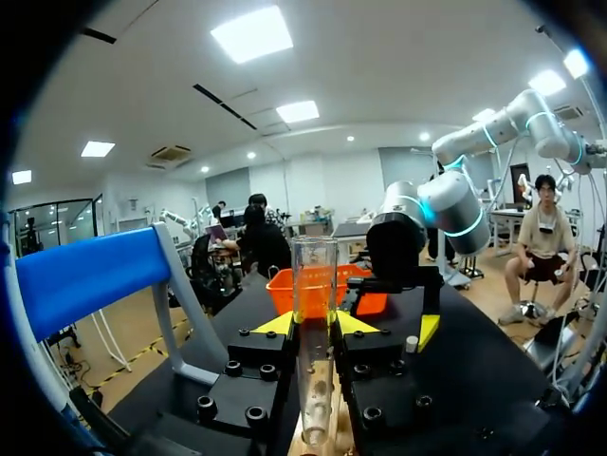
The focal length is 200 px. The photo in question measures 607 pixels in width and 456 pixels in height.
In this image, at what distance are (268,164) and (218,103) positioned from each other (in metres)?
2.96

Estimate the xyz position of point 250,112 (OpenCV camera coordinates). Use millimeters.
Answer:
(-956, -1905, 2530)

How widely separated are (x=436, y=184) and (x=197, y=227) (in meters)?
3.06

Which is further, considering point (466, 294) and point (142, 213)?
point (142, 213)

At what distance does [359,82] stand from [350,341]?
2900 millimetres

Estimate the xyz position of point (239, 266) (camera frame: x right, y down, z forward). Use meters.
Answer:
(-1.043, 0.402, 2.683)

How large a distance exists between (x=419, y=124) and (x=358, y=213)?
261.0 centimetres

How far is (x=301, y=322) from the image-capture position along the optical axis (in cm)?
8.8

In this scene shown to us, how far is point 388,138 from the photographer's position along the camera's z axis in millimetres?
4047

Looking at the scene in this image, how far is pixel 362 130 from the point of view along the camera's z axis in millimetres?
3603

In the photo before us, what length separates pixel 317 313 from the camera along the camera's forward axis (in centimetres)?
8.8

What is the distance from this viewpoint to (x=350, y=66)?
1.66 m

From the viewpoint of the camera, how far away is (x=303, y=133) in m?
3.55

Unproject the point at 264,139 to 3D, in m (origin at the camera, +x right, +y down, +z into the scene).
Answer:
(-0.987, -1.965, 3.591)

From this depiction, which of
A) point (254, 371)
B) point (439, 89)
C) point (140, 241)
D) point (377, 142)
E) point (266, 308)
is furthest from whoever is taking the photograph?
point (377, 142)

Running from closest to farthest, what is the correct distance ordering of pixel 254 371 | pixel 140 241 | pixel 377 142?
pixel 254 371
pixel 140 241
pixel 377 142

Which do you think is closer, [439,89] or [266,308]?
[266,308]

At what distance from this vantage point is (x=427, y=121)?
3.11 meters

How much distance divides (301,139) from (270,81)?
6.716 ft

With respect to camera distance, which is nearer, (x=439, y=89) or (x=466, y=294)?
(x=466, y=294)

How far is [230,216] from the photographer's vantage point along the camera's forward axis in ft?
16.45

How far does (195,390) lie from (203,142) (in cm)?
404.9

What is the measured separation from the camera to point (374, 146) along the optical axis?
15.295ft
